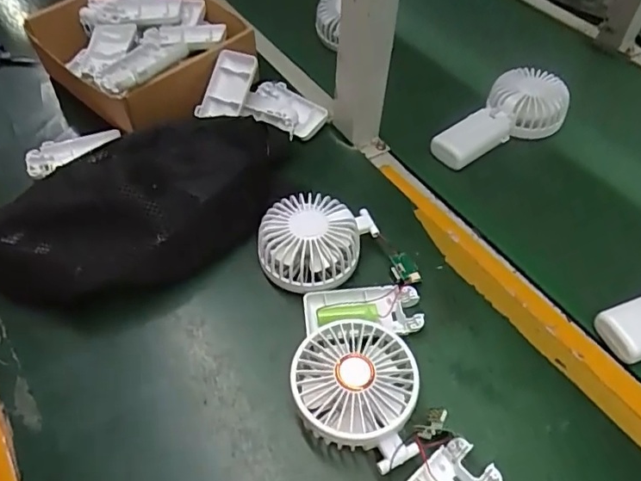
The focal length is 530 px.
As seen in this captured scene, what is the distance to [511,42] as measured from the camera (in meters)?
1.030

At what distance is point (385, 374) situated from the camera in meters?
0.371

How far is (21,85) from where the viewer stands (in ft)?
2.128

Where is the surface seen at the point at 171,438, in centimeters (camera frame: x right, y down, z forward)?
(-10.7, 14.2, 38.1)

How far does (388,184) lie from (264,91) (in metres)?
0.192

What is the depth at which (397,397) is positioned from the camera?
1.200 feet

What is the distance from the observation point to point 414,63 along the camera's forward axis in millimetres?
1014

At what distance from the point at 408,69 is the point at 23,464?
897 mm

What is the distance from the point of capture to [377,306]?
437 mm

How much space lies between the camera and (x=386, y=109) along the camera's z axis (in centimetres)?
109.0

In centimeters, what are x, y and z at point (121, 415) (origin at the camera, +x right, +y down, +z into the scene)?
(-14.9, 13.0, 39.6)

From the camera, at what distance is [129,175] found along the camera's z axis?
0.458m

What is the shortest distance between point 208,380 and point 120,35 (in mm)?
427

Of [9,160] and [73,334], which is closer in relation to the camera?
[73,334]

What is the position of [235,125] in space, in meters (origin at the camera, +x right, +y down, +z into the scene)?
(-0.083, -0.113, 0.521)

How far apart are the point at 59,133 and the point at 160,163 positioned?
0.184 meters

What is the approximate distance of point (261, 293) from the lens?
456 mm

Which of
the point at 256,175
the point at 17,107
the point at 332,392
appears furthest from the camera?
the point at 17,107

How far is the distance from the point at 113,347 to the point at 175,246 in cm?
9.5

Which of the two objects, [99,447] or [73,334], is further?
[73,334]

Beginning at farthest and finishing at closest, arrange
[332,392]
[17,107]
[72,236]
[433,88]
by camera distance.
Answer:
[433,88], [17,107], [72,236], [332,392]

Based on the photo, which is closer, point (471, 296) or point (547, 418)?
point (547, 418)

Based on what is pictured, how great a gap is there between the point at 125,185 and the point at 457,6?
0.742 metres
